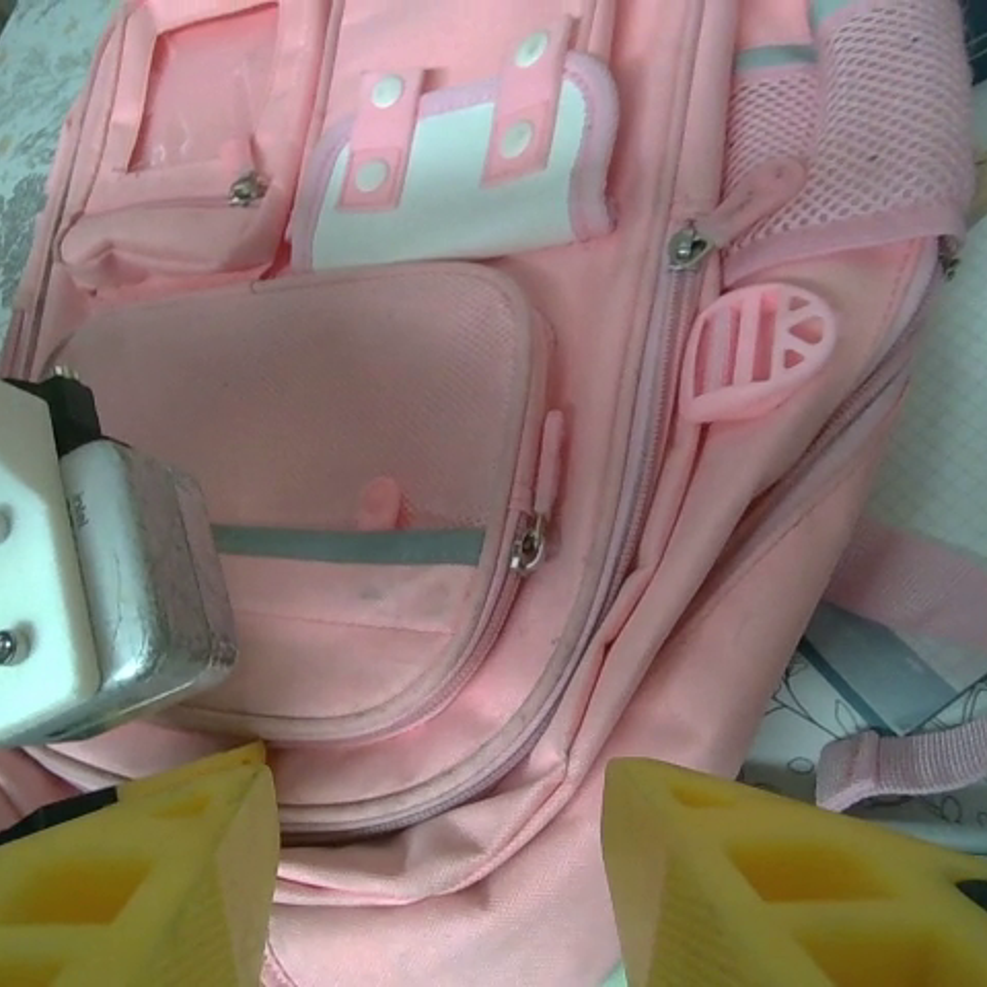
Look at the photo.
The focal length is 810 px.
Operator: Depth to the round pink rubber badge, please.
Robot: 194 millimetres
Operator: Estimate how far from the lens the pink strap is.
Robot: 214 millimetres
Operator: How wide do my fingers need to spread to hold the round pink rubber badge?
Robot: 33 millimetres
